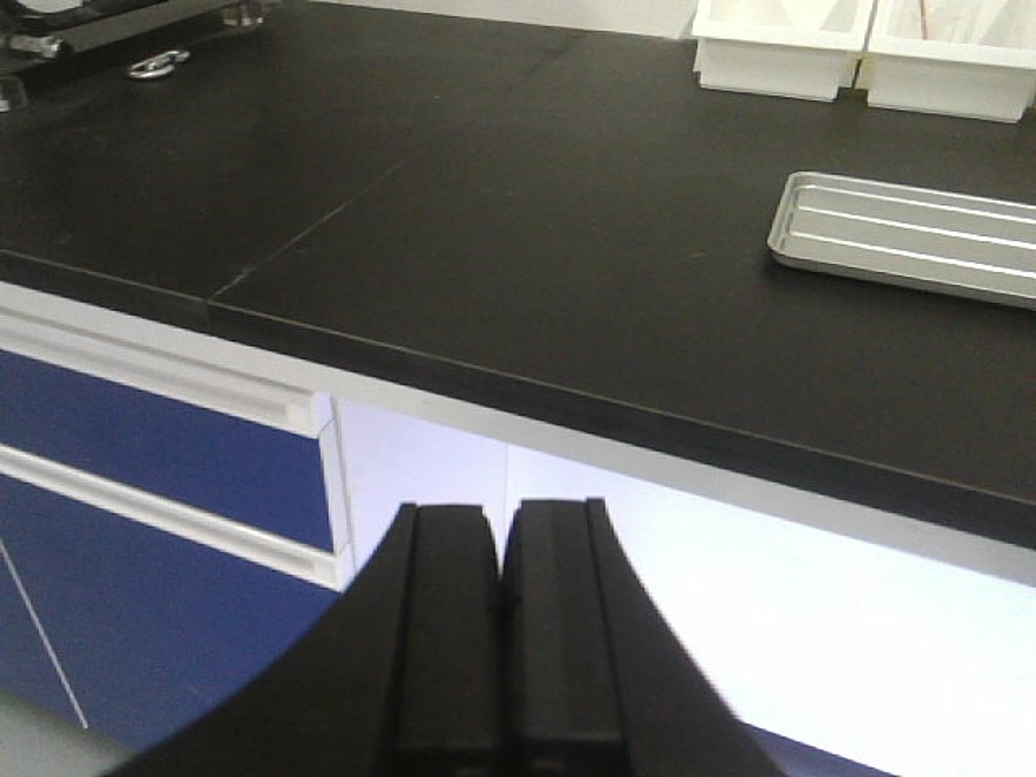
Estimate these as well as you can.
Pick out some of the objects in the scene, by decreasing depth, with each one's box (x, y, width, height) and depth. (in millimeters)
small silver metal object: [126, 50, 63, 31], 821 mm
blue drawer cabinet: [0, 478, 337, 270], 747 mm
white plastic bin: [691, 0, 182, 100], 733 mm
white plastic bin: [858, 0, 178, 121], 687 mm
blue drawer cabinet: [0, 351, 335, 199], 561 mm
silver metal tray: [767, 172, 269, 137], 511 mm

